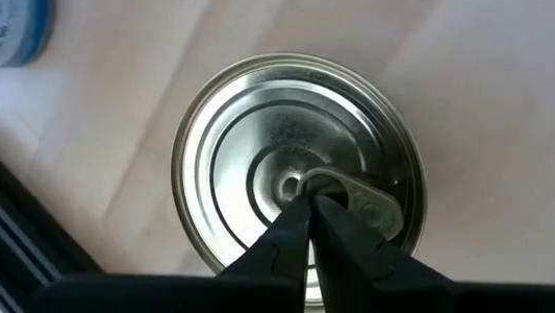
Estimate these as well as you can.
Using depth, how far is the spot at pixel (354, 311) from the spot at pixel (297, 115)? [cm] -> 7 cm.
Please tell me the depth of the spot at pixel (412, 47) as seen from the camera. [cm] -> 11 cm.
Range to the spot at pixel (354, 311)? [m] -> 0.07 m.
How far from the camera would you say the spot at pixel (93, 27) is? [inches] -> 6 in.
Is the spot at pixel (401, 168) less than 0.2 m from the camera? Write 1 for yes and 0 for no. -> 1
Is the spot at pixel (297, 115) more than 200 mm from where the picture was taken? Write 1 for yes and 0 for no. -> 0
